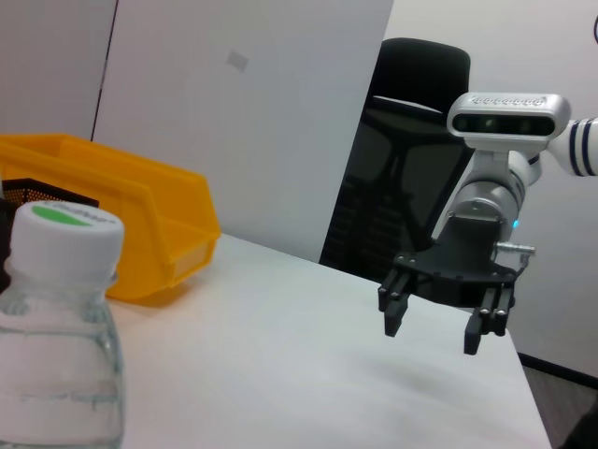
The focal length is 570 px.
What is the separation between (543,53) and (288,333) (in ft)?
7.12

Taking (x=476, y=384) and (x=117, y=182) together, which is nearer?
(x=117, y=182)

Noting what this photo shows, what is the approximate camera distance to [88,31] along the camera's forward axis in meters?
0.80

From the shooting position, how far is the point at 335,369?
0.53 m

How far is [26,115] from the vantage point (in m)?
0.72

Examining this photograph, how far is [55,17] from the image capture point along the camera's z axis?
71.6 centimetres

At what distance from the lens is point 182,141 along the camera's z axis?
2.922 feet

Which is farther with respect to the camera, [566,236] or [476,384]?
[566,236]

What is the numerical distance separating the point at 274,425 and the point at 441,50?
59.72 inches

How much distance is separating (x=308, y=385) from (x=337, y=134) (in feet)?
1.56

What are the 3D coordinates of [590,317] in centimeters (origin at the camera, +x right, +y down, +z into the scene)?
(137.5, 42.1, 265.8)

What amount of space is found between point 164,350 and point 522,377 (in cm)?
39.5

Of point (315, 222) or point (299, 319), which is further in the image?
point (315, 222)

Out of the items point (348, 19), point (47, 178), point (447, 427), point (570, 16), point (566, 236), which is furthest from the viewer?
point (566, 236)

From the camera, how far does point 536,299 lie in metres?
2.66

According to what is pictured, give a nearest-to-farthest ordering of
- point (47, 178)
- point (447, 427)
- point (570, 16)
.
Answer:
point (447, 427) < point (47, 178) < point (570, 16)

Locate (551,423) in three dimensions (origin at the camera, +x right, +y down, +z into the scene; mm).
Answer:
(1050, 798, 2330)

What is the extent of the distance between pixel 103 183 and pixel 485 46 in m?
2.18

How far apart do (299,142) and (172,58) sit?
0.751 ft

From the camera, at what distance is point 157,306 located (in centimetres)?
56.2

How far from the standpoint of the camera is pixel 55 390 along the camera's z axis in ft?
0.56

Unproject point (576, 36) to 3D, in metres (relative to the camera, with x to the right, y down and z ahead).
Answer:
(1.133, -0.763, 2.296)

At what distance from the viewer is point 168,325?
52.5 cm
